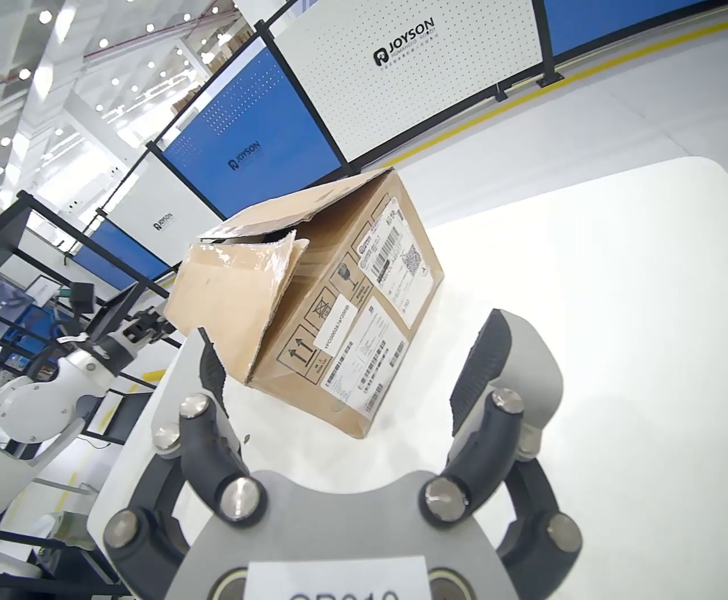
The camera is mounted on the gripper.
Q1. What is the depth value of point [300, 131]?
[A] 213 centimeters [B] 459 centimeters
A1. [A] 213 centimeters

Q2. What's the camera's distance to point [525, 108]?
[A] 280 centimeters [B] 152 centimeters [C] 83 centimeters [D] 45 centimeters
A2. [B] 152 centimeters

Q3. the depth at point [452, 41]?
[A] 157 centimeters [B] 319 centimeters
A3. [A] 157 centimeters

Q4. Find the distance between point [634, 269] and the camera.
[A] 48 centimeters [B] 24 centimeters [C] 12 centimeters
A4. [B] 24 centimeters

